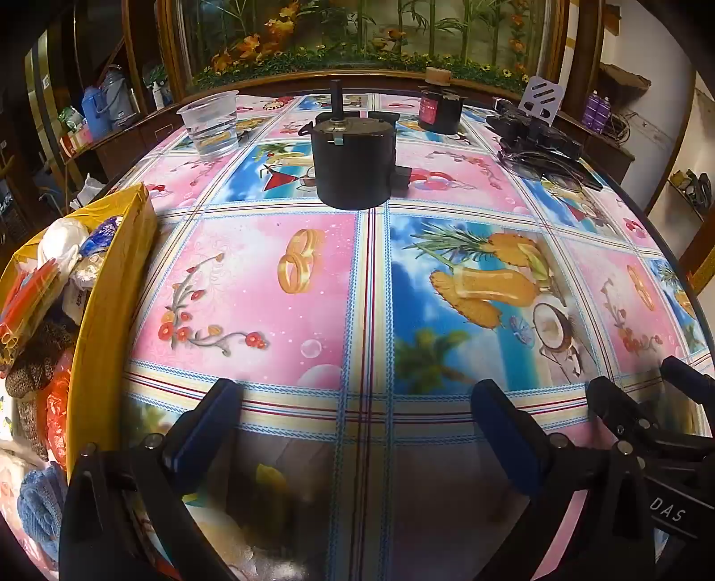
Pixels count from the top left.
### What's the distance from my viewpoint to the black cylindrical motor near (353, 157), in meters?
0.156 meters

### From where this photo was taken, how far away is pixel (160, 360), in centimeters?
11.9 centimeters

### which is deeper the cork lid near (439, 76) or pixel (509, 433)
the cork lid near (439, 76)

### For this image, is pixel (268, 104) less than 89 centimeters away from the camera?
yes

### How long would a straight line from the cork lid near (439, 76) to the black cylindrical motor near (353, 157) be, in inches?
9.4 inches

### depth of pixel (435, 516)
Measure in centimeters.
8.1 centimeters

